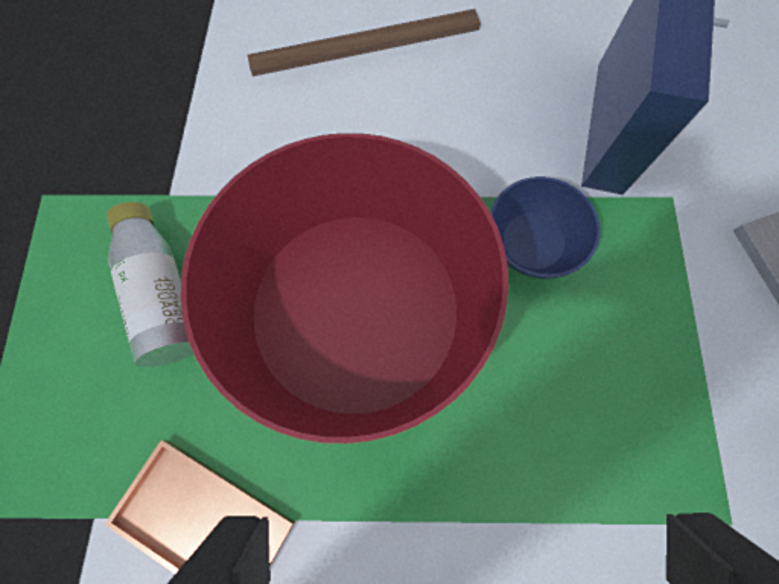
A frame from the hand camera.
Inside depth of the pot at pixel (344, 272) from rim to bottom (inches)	3.2
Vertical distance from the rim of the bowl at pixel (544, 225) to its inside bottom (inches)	1.1
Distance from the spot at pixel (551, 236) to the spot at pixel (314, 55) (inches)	10.3
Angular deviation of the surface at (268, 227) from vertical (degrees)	13
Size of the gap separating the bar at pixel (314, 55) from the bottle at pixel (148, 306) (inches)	6.1
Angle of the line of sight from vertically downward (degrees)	17
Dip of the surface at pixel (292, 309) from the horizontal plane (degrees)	0
